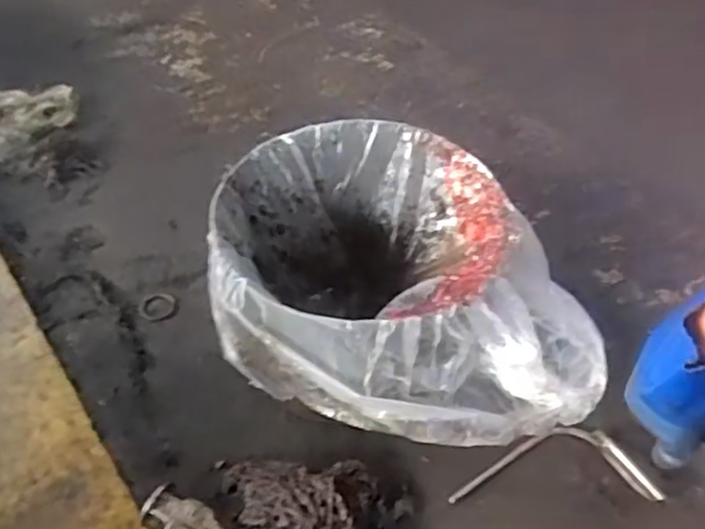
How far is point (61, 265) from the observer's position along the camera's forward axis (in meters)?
0.858

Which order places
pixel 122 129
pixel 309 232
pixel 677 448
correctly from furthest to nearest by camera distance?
pixel 122 129 → pixel 309 232 → pixel 677 448

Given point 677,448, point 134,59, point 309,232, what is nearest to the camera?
point 677,448

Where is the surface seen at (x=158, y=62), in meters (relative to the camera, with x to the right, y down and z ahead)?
(-0.323, -0.338, 1.168)

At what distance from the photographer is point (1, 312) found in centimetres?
80.2

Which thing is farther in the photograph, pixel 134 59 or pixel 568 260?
pixel 134 59

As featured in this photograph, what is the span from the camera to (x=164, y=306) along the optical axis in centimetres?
81.9

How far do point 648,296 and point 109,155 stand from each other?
29.95 inches

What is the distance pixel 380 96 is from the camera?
1.117m

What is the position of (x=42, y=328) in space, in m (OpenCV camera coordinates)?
(-0.348, 0.073, 0.791)

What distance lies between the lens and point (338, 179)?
0.775m

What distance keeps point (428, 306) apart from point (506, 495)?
0.215 meters

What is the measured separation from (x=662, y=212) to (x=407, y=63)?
0.500 m

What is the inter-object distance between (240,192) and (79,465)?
311 mm

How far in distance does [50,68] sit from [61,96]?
226 millimetres

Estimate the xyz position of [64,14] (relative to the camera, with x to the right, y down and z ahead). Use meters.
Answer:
(-0.521, -0.452, 1.272)

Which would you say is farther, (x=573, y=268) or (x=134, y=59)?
(x=134, y=59)

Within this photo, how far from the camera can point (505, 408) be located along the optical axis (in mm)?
719

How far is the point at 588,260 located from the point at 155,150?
63.0cm

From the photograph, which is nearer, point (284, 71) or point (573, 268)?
point (573, 268)

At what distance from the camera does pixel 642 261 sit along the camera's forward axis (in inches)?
34.60

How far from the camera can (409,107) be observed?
1.111 m

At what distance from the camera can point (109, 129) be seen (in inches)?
40.94
